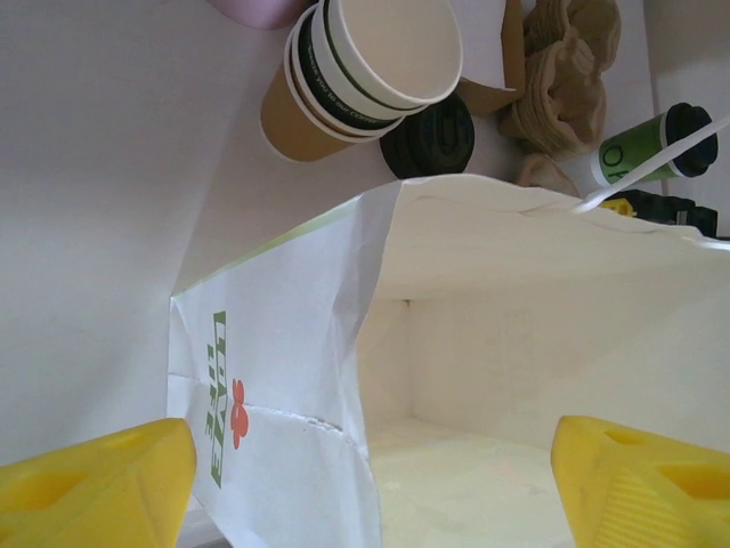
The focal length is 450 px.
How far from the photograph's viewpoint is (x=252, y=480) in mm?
157

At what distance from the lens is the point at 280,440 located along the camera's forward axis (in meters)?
0.140

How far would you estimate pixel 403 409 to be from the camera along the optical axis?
0.403m

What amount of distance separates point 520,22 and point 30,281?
19.38 inches

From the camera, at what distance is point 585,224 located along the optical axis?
142 millimetres

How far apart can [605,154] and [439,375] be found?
0.406 meters

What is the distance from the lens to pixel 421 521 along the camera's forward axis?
20.4 cm

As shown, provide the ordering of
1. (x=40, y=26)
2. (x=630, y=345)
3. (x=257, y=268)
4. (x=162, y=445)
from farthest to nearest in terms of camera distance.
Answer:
(x=40, y=26) → (x=630, y=345) → (x=257, y=268) → (x=162, y=445)

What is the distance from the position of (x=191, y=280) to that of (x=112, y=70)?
5.99 inches

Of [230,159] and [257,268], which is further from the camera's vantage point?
[230,159]

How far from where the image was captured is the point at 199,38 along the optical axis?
13.26 inches

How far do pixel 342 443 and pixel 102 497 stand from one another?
0.054 m

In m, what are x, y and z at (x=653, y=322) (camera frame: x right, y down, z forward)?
(0.155, 0.026, 0.239)

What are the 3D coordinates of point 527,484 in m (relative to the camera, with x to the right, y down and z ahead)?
(0.088, 0.115, 0.242)

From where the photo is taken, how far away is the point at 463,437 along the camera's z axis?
33.7cm

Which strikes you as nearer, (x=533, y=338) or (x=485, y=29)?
(x=533, y=338)

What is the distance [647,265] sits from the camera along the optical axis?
0.227m

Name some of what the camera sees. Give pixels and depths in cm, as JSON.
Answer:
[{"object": "takeout coffee", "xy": [645, 139], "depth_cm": 53.7}]
